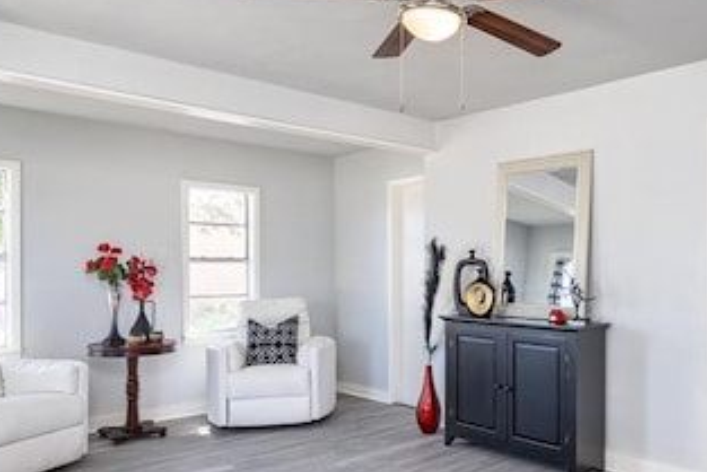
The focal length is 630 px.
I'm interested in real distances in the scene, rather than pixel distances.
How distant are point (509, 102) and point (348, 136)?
1.22 m

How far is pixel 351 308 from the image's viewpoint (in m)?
6.76

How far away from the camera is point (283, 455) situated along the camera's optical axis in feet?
14.9

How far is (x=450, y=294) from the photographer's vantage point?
5177 mm

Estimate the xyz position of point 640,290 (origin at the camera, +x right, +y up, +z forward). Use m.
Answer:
(1.83, -0.34, 3.71)

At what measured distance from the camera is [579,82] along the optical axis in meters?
3.96

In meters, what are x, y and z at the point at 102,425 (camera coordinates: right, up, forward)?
(-1.99, -1.58, 5.57)

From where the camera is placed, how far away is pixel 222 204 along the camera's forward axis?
6412 millimetres

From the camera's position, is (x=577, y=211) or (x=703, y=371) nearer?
(x=703, y=371)

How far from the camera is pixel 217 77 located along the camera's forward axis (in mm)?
4232

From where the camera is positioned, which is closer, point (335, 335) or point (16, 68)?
point (16, 68)

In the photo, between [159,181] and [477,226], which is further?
[159,181]

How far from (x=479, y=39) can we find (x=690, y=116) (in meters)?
1.38

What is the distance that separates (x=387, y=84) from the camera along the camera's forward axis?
14.0ft

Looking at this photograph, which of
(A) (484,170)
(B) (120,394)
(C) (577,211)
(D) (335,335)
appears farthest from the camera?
(D) (335,335)

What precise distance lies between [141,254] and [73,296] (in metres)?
0.62

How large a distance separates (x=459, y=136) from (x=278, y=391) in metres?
2.54

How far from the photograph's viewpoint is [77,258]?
5602 mm

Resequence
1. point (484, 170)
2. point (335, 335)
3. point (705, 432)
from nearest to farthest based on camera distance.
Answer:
point (705, 432) → point (484, 170) → point (335, 335)

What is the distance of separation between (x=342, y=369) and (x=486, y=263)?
8.84 feet

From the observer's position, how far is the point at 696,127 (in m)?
3.44

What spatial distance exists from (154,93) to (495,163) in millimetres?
2356

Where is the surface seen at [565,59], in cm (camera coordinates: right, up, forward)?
(125, 103, 355)
